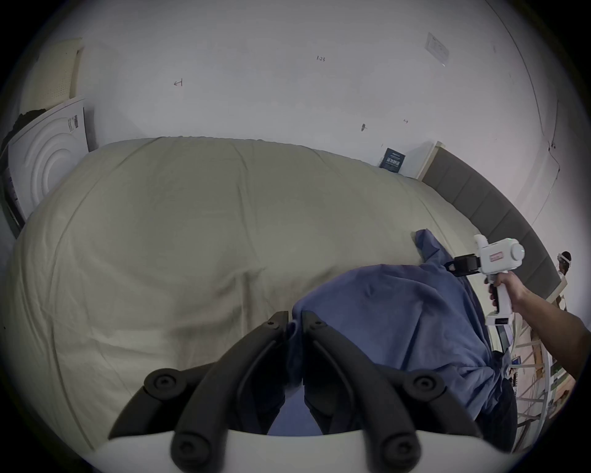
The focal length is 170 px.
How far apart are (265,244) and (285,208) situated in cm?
10.9

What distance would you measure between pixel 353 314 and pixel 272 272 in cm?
12.0

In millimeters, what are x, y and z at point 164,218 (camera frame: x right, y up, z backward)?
(-233, 34, -254)

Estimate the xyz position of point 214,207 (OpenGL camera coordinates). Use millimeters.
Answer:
(-153, 56, -304)

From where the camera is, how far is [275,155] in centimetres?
57.7

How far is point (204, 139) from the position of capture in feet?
1.952

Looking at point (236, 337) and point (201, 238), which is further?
point (201, 238)

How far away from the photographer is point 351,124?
2.589ft

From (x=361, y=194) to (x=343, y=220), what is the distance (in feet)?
0.630

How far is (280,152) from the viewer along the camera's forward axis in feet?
2.053

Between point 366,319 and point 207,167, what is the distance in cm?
48.9

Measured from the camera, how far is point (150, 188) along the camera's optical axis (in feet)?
0.977

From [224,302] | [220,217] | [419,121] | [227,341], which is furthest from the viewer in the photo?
[419,121]

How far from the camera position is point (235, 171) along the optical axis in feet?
1.385

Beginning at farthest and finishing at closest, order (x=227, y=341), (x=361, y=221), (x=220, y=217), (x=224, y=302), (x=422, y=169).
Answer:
(x=422, y=169), (x=361, y=221), (x=220, y=217), (x=224, y=302), (x=227, y=341)

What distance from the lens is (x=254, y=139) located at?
0.707 meters

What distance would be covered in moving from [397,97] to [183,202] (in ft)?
3.755

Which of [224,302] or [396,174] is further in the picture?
[396,174]

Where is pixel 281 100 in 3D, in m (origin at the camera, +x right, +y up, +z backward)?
(-0.066, 0.643, -0.661)

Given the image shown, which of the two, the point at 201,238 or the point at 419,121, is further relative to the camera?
the point at 419,121

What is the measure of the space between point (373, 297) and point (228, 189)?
34.6 centimetres

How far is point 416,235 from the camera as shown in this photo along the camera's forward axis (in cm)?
40.6

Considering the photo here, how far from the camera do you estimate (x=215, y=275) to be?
21.3 cm
